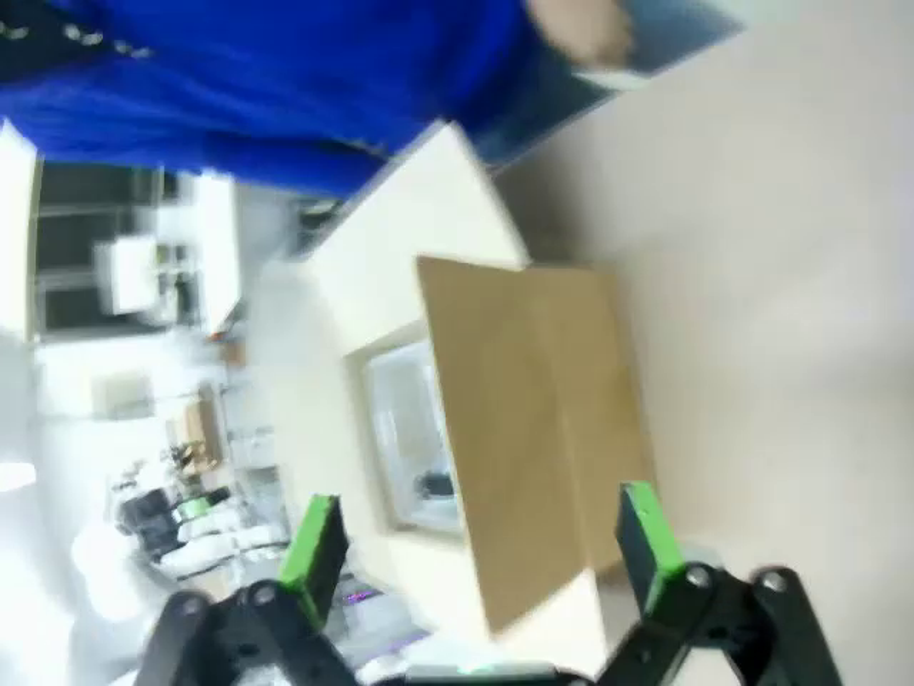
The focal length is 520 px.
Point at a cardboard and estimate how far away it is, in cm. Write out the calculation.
Position in the image: (529, 343)
Edges: (514, 272), (574, 577)
Size in pixels = √((574 − 514)² + (577 − 272)²) = 311 px
True size ≈ 22.8 cm
Depth = focal length × true size / size in pixels = 520 × 22.8 / 311 = 38.1 cm
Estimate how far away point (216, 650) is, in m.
0.089
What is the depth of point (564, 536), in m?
0.351
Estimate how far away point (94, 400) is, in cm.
419.6
